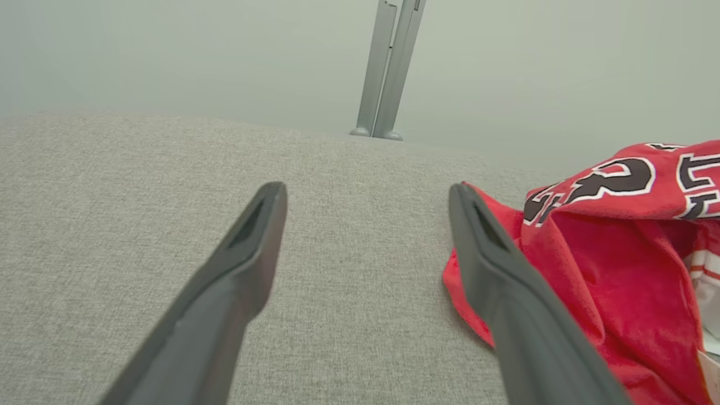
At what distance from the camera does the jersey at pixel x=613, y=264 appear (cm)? 25.4 cm
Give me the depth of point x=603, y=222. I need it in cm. 24.7 cm
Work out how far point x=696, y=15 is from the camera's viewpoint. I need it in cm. 68.9 cm
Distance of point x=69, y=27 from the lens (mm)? 629 mm
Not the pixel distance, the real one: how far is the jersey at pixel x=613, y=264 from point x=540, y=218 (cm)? 5.1 cm
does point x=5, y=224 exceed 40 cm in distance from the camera no
